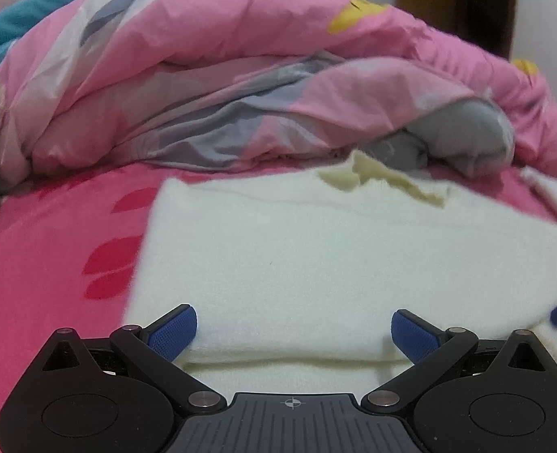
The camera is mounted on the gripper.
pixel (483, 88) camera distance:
17.4 inches
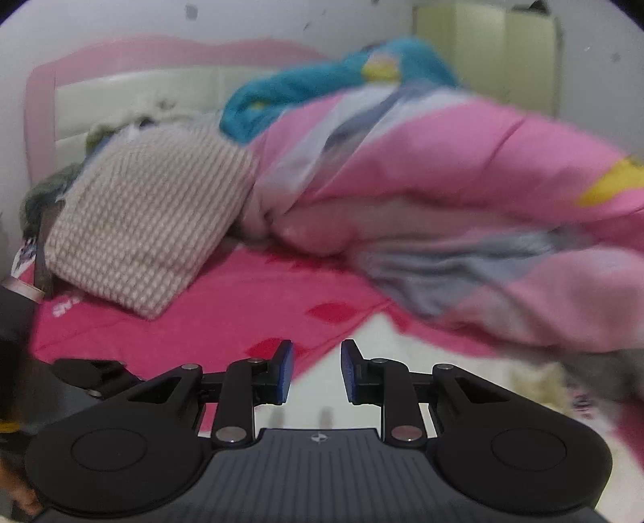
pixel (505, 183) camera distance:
10.5 inches
